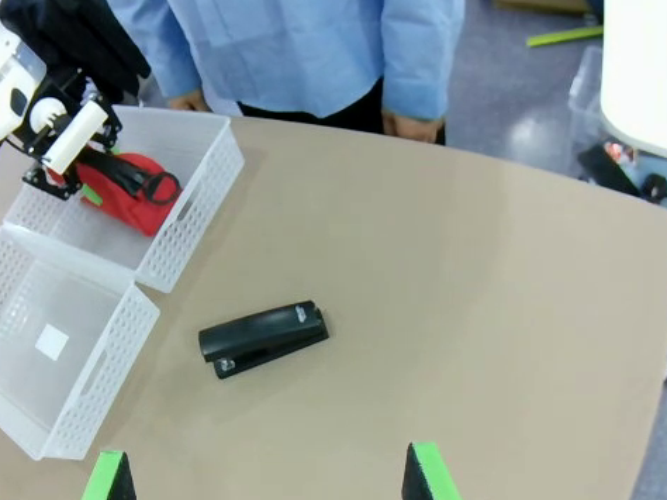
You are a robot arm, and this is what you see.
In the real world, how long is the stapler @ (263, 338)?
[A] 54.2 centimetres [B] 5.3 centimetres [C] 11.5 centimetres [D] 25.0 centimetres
[C]
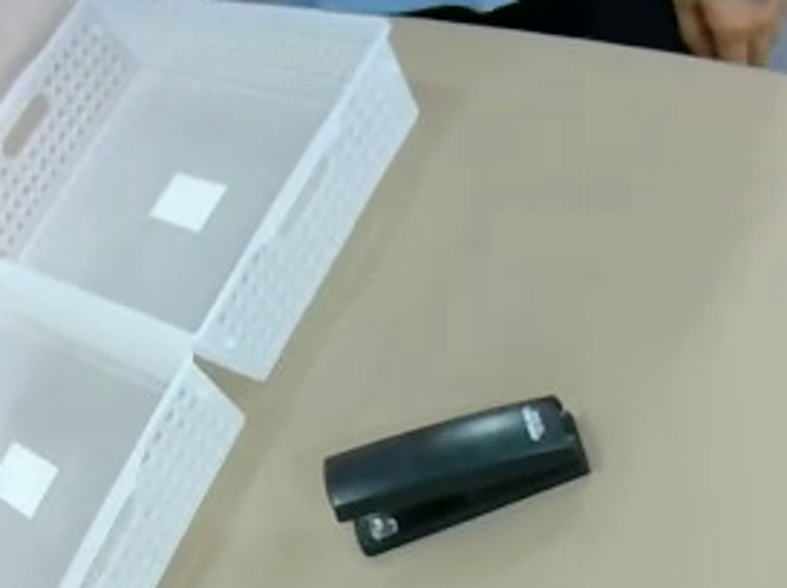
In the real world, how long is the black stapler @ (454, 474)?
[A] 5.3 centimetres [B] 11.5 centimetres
[B]
